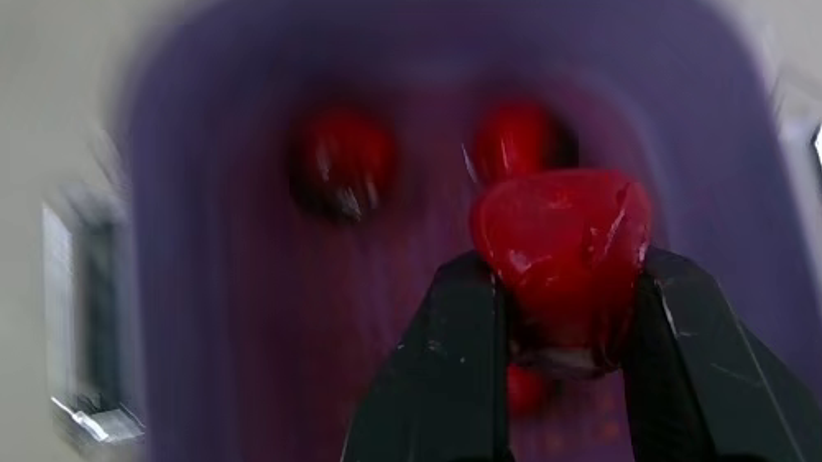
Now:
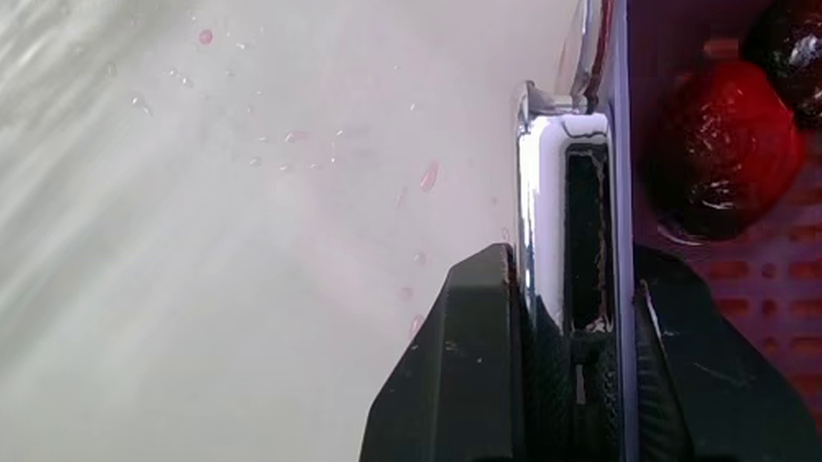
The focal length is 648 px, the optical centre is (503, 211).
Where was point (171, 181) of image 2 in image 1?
out of view
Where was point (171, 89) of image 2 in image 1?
out of view
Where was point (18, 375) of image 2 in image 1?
out of view
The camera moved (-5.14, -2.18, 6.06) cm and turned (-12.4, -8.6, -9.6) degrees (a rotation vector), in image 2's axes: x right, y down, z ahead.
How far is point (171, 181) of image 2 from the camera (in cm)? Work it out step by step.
Match in image 1: out of view, so can't triangulate
Depth by eye ≈ 14.5 cm
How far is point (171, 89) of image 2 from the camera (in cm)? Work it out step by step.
Match in image 1: out of view, so can't triangulate
Depth by eye ≈ 14.6 cm
